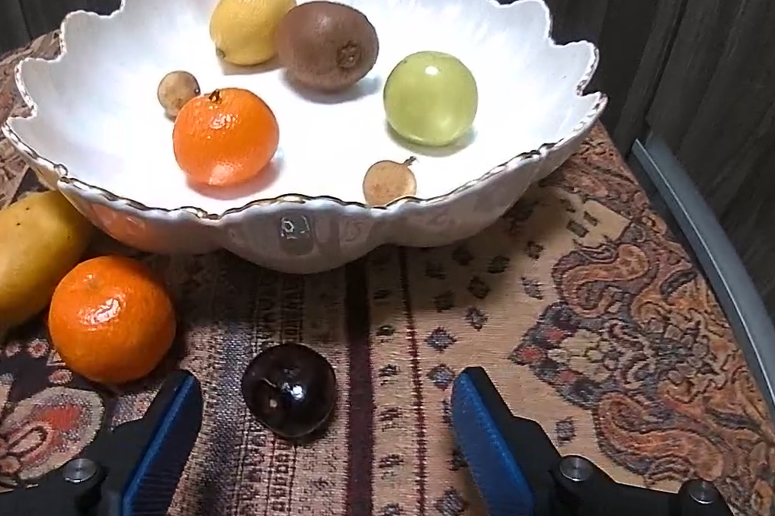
Would the dark plum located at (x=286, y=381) need a longer hook than the kiwi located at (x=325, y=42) to pull it in to the camera?
Answer:
no
Suppose the image is mirrored top-to-bottom; is the dark plum then positioned lower in it than the kiwi?
Answer:
no
Does the left half of the photo contain less or more of the lemon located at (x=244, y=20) than the right half?
Answer:
more
Suppose a person claims the dark plum is farther from the lens than the green fruit located at (x=430, y=97). Is that person right or wrong?
Answer:
wrong
With x growing to the right, is centre_x minus the lemon's x greater than zero?
Answer:
yes
If the aim is to nudge the dark plum so it ends up further from the green fruit located at (x=430, y=97), should the gripper contact the dark plum on its left or right side from the camera's perspective?
Answer:
right
